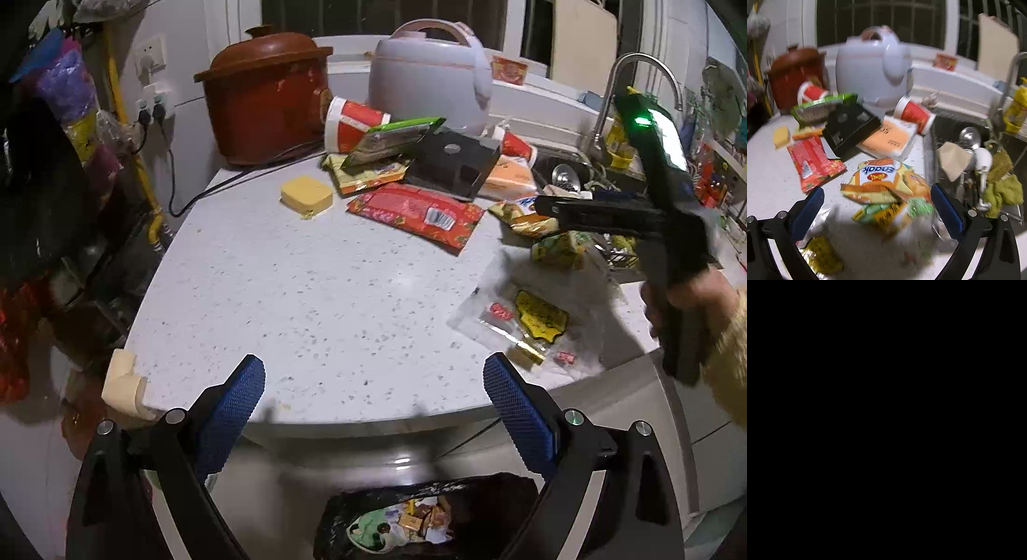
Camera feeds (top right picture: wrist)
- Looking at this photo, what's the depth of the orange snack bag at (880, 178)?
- 157 mm
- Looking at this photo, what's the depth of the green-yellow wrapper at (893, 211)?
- 143 mm
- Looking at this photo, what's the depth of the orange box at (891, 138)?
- 223 mm
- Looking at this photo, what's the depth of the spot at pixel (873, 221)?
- 133 mm
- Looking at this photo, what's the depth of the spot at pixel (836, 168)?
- 196 mm
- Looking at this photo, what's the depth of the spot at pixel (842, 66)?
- 257 mm
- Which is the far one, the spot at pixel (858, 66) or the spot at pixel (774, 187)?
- the spot at pixel (858, 66)
